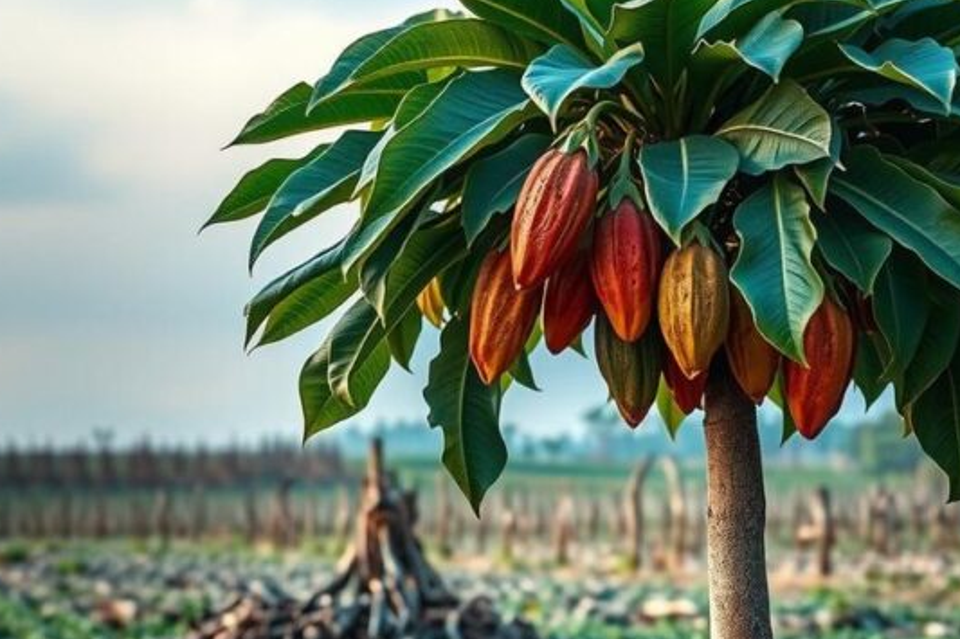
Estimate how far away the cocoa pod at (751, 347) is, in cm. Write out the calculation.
Opposite edges: (733, 288), (758, 404)
Physical size ≈ 27.4 cm
Size in pixels = √((758 − 733)² + (404 − 288)²) = 119 px
Focal length ≈ 1440 px
Distance from the camera = focal length × physical size / size in pixels = 1440 × 27.4 / 119 = 331.6 cm
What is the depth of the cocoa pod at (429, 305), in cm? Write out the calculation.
Opposite edges: (429, 282), (440, 327)
Physical size ≈ 12.8 cm
Size in pixels = √((440 − 429)² + (327 − 282)²) = 46 px
Distance from the camera = focal length × physical size / size in pixels = 1440 × 12.8 / 46 = 400.7 cm
